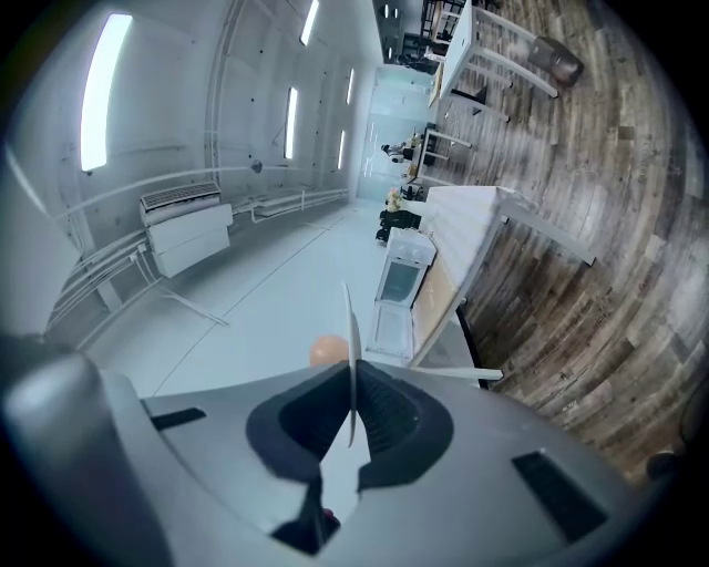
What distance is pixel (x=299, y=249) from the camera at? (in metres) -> 2.291 m, roughly.
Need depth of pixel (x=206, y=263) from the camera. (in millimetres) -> 1694 mm or so.
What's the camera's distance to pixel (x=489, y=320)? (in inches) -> It's 45.3 in away.
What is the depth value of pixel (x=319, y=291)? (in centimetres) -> Looks like 159.0 cm.
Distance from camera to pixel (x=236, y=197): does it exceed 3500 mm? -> Nope
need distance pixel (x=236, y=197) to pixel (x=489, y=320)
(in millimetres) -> Roughly 3863 mm in a straight line.
